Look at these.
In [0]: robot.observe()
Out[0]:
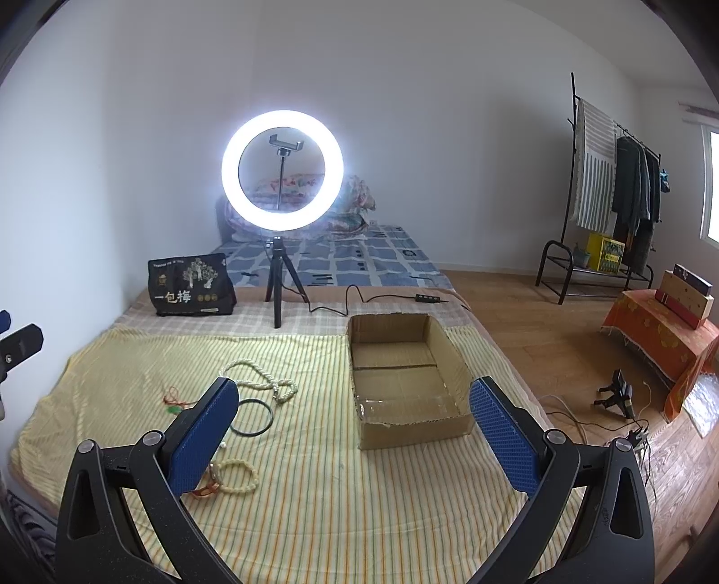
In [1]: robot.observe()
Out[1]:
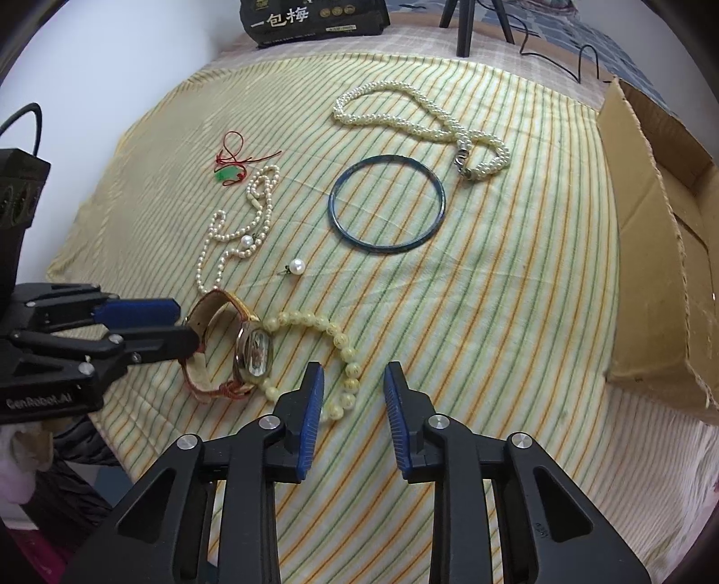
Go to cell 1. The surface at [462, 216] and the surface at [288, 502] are 182 mm apart.
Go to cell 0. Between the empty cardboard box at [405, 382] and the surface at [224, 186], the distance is 526 mm.
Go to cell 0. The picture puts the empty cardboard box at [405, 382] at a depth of 441 mm.
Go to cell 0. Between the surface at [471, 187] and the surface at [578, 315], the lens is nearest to the surface at [578, 315].
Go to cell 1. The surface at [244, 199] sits 179 mm from the camera.
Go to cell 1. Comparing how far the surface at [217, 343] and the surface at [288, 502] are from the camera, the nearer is the surface at [288, 502].
